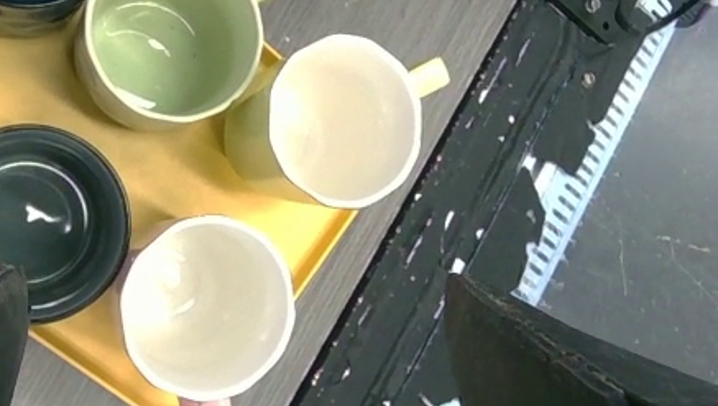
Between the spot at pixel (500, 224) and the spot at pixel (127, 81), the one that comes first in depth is the spot at pixel (127, 81).
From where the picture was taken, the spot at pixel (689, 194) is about 24.2 inches away.
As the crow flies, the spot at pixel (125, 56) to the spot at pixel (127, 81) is 0.6 inches.
